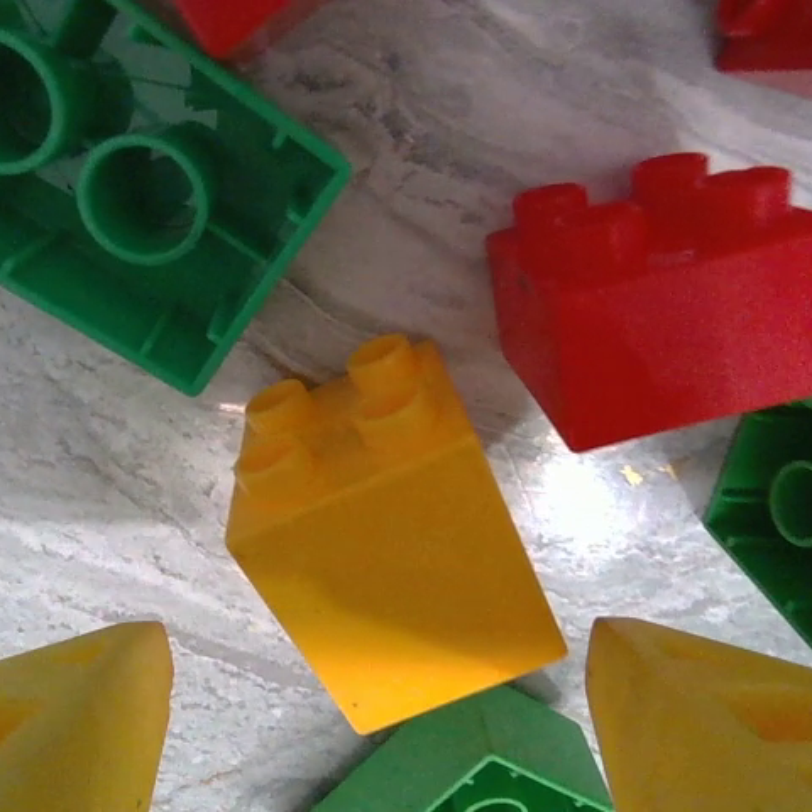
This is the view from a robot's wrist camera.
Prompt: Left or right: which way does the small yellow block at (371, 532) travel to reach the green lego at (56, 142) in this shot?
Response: left

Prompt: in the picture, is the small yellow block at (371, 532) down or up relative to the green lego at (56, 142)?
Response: down

